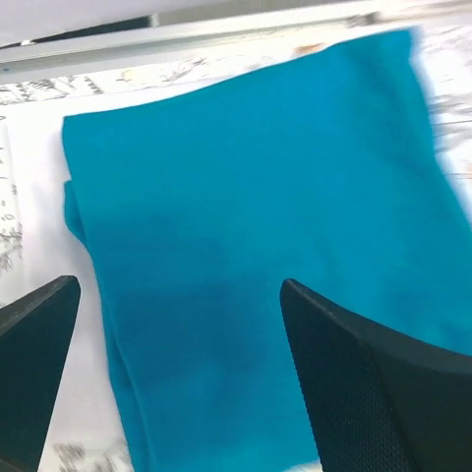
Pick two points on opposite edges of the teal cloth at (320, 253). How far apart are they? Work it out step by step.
Actual span ≈ 21.9 cm
Opposite edges: (103, 313), (463, 214)
Span in the image = √((463 − 103)² + (313 − 214)²) = 373 px
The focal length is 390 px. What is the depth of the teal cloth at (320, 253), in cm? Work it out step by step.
Distance from the camera = focal length × actual span ÷ span in the image = 390 × 21.9 ÷ 373 = 22.9 cm
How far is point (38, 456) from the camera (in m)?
0.113
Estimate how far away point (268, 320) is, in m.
0.216
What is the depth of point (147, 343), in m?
0.218
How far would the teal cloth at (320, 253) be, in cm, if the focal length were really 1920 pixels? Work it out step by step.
Distance from the camera = focal length × actual span ÷ span in the image = 1920 × 21.9 ÷ 373 = 112.7 cm
